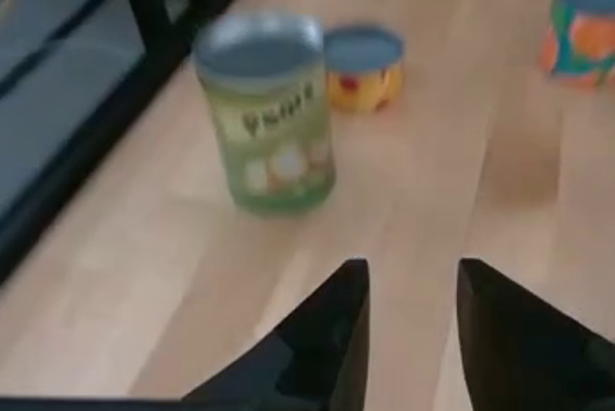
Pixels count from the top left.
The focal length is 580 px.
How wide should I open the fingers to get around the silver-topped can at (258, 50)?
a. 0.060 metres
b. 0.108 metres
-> a.
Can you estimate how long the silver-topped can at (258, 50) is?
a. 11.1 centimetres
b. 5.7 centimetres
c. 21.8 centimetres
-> a.
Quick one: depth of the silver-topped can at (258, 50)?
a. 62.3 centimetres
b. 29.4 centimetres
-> b.
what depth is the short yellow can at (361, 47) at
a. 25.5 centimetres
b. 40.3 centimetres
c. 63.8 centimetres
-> b.
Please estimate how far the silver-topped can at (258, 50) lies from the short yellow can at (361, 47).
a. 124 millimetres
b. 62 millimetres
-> a.
